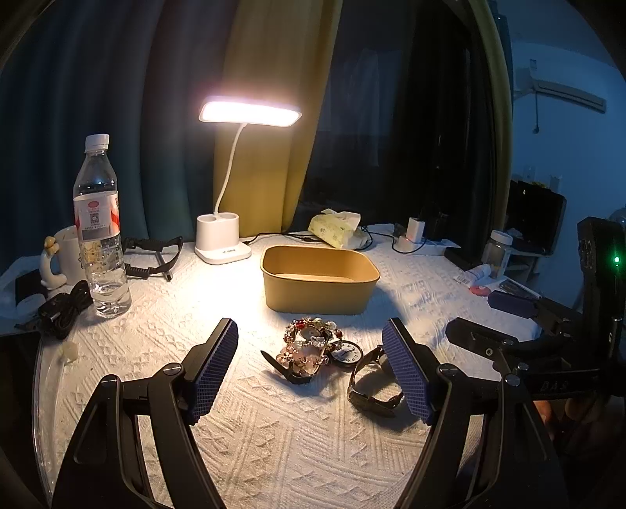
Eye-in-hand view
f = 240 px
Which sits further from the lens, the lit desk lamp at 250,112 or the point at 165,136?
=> the point at 165,136
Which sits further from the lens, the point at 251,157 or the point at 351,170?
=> the point at 351,170
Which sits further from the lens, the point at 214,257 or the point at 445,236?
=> the point at 445,236
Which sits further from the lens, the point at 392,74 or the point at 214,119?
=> the point at 392,74
